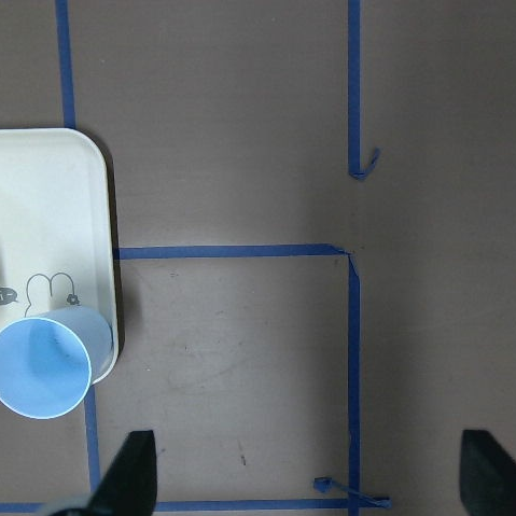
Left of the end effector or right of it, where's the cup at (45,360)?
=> left
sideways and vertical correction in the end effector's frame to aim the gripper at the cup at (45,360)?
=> left: 0.209 m and down: 0.057 m
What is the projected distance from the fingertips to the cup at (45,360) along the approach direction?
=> 0.258 m
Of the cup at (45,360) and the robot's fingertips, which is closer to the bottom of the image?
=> the robot's fingertips
